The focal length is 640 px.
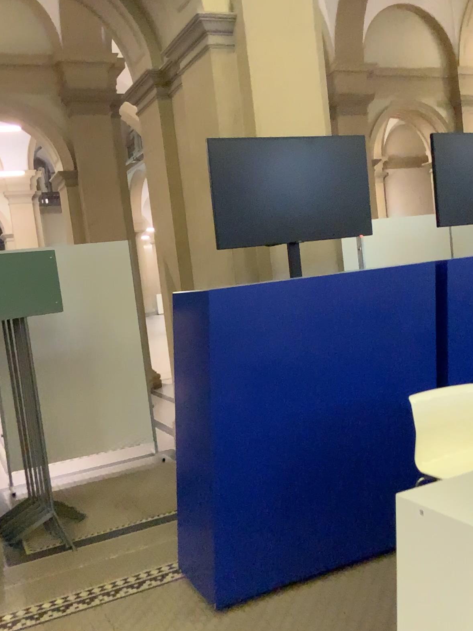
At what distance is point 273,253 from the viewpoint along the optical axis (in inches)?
162

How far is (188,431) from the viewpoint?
3027 mm

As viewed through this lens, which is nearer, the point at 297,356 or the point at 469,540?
the point at 469,540

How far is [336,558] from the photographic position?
3.17 meters

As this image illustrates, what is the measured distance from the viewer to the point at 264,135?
14.2ft

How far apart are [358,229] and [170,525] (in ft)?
7.05

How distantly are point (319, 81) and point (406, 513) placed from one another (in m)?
3.53

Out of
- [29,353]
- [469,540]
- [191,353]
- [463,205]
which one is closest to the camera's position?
[469,540]

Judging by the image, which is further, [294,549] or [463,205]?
[463,205]

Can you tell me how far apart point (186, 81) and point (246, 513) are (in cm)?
301

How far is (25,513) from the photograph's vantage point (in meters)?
4.16

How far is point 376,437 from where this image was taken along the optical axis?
3249 millimetres

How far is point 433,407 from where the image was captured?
2.42m

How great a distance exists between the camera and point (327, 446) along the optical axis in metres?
3.12

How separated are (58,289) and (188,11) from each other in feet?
6.68

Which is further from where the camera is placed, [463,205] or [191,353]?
[463,205]

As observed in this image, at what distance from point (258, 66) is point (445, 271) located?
73.9 inches

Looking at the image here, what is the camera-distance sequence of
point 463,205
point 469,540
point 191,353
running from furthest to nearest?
1. point 463,205
2. point 191,353
3. point 469,540

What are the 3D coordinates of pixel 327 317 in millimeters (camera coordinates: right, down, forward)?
(444, 7, 3122)

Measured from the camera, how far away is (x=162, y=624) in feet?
9.36

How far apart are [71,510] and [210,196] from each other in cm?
243

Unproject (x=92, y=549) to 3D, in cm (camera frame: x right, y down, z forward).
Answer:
(-85, 138, 377)

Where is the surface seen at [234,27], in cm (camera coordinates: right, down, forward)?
(-1, -187, 418)
